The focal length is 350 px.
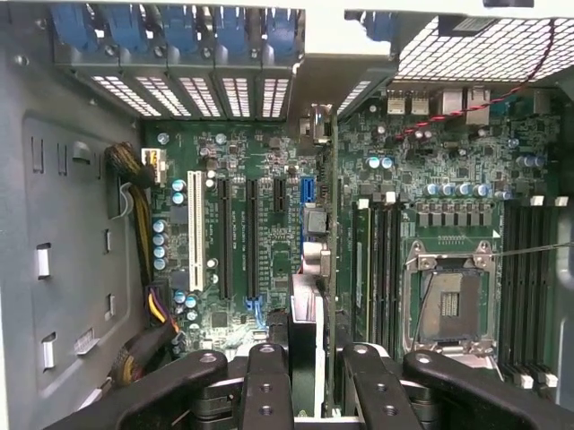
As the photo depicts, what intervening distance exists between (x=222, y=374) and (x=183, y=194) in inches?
7.13

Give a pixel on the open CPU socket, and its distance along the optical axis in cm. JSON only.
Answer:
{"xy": [448, 300], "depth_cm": 28.2}

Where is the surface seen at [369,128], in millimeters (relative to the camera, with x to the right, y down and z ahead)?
(64, -69, 269)

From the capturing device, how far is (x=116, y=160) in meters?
0.190

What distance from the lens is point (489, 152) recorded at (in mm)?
278

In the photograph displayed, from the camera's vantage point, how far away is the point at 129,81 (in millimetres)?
169

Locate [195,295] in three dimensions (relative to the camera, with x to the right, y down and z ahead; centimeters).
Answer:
(-6.8, 5.7, 26.6)

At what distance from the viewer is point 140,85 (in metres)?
0.178

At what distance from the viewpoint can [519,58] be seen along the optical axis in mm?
197

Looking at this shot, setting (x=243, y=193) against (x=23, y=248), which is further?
(x=243, y=193)

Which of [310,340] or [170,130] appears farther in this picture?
[170,130]

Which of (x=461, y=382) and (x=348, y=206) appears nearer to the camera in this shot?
(x=461, y=382)

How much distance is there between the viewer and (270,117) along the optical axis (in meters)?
0.254

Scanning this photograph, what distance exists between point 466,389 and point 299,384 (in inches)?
2.10

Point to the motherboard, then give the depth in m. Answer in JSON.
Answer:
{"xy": [270, 161], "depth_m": 0.266}

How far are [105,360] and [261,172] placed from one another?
0.518 ft

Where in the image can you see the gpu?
(332,260)

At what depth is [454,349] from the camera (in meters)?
0.280

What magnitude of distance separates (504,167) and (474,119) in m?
0.061

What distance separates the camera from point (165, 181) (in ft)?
0.842
